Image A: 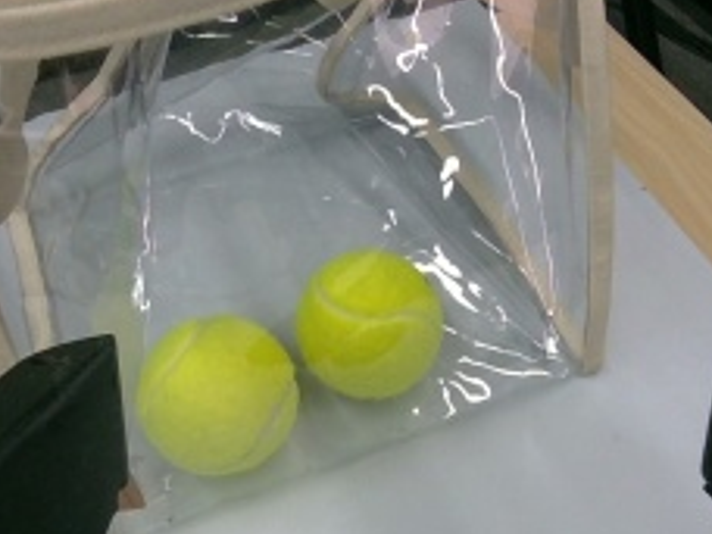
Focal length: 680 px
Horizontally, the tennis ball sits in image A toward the left.
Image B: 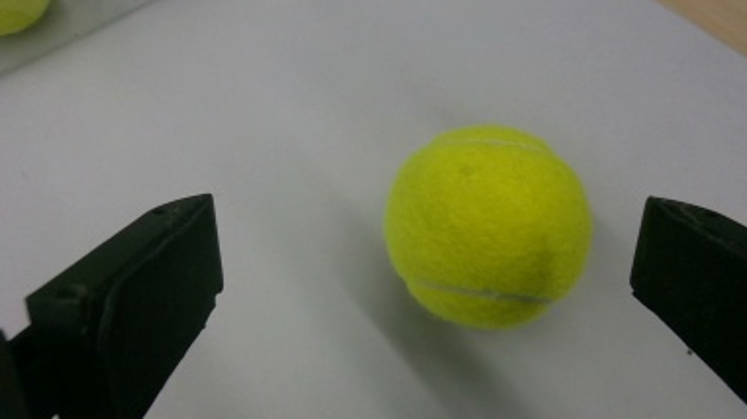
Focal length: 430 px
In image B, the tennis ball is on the right.
